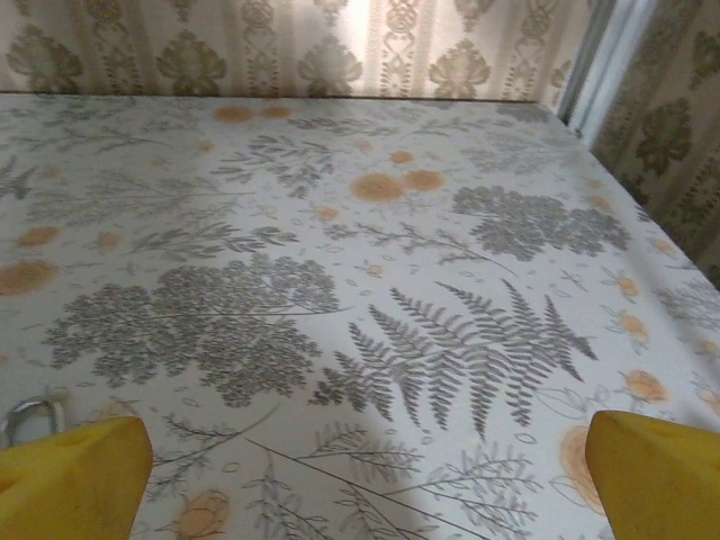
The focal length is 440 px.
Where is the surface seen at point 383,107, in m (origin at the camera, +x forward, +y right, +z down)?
(0.460, 0.021, -0.170)

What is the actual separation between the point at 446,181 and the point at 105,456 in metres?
0.325

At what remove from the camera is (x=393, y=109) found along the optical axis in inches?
18.08

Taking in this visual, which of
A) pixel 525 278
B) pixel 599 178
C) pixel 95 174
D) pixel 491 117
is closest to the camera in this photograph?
pixel 525 278

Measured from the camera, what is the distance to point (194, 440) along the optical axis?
0.637 ft

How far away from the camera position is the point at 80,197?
31.8 cm

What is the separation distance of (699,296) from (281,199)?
29.2 cm

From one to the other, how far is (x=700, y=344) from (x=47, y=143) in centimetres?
50.2

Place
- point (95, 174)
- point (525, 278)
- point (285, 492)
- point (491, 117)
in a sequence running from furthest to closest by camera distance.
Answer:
point (491, 117) → point (95, 174) → point (525, 278) → point (285, 492)

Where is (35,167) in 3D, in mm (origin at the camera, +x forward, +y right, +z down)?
(343, -259, -81)

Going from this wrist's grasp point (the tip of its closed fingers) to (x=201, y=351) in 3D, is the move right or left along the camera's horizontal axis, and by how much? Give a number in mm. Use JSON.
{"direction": "left", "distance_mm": 85}

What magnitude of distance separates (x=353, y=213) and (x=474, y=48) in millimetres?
271

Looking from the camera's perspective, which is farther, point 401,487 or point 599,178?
point 599,178

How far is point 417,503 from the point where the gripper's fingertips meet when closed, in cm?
10.9

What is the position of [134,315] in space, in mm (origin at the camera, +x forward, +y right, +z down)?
(243, -127, 25)

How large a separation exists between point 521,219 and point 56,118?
1.382ft

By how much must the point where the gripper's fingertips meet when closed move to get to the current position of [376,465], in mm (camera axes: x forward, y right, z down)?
(98, 5, 50)

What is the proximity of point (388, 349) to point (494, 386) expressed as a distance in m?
0.057

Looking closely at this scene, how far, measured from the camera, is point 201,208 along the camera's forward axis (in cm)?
31.7

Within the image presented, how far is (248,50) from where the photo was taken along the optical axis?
44.4cm

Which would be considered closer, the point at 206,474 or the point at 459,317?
the point at 206,474

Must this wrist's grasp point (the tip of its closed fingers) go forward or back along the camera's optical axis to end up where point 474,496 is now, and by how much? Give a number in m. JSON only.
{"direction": "forward", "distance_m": 0.091}

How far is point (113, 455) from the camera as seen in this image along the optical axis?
0.082 m

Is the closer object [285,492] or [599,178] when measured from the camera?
[285,492]

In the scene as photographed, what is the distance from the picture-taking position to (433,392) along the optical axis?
0.720 feet

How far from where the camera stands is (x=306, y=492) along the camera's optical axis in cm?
18.2

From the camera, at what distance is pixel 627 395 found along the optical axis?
224mm
